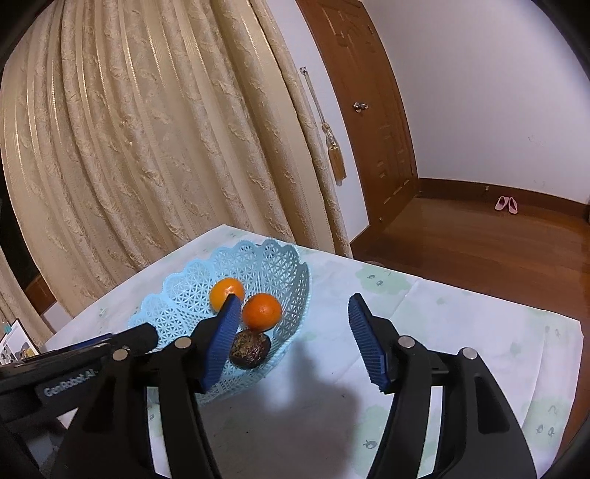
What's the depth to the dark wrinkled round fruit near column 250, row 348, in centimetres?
17.1 centimetres

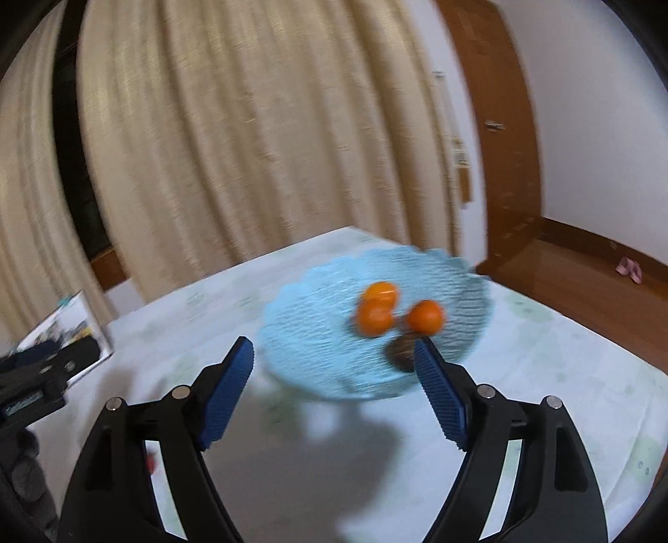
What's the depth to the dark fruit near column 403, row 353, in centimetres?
19.9 centimetres

